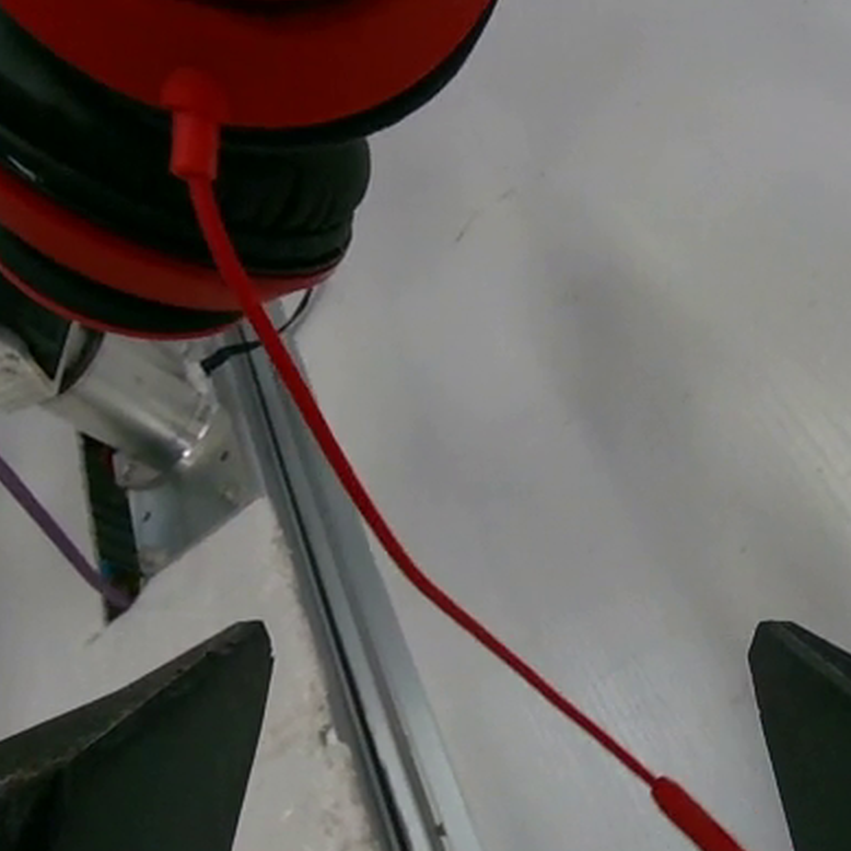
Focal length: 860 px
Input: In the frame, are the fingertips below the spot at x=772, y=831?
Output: no
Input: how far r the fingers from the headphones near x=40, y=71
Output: around 121 millimetres
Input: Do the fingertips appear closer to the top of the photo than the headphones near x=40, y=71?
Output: no
